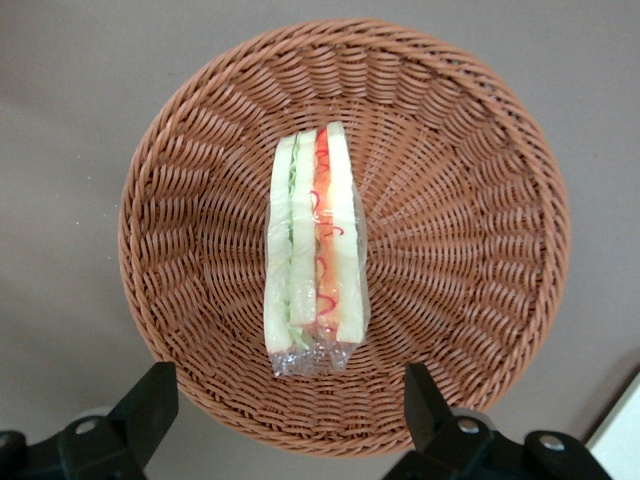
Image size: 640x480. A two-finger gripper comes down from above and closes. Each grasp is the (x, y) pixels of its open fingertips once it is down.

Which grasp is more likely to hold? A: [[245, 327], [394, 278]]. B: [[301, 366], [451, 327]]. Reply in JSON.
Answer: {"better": "A", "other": "slips"}

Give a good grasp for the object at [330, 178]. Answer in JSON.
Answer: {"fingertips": [[255, 281], [374, 261]]}

